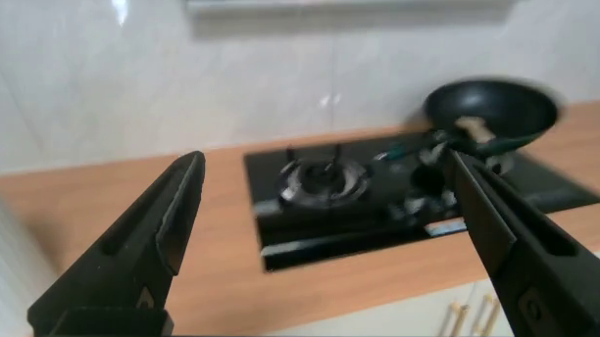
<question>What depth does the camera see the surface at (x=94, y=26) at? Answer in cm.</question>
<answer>Close to 50 cm.</answer>
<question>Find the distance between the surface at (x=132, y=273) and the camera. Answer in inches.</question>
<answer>Approximately 3 in.</answer>
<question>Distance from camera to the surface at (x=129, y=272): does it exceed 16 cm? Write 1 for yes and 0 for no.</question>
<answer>0</answer>
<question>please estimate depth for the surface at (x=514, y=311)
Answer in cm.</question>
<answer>Depth: 9 cm.</answer>
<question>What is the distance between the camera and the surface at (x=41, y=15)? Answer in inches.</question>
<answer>Looks like 19 in.</answer>
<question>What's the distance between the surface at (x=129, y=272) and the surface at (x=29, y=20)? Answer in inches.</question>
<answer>Estimated: 24 in.</answer>
